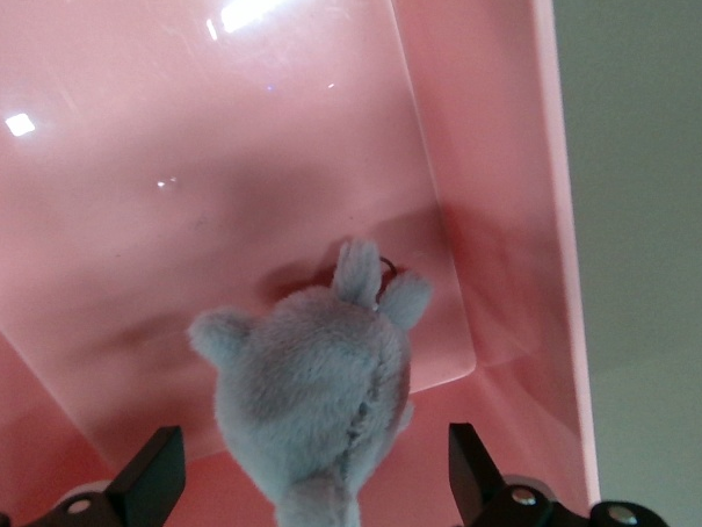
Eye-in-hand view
Estimate, in the real 3D scene, the distance from point <113, 99> to the pink bin at pixel <205, 163>.
42 millimetres
Please compare point <489, 17> and the pink bin at pixel <205, 163> and say which is nearer to the camera.
point <489, 17>
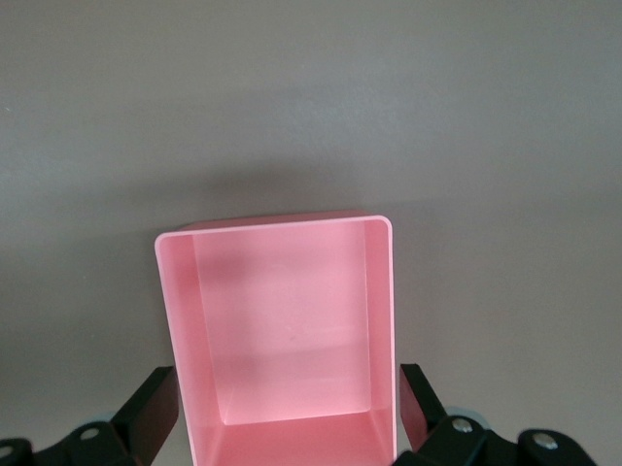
Estimate, in the real 3D scene, the distance from point <288, 199> to the pink bin at pixel <379, 312>.
178 millimetres
Please compare point <288, 199> and point <463, 403> and say which is nearer to the camera.
point <288, 199>
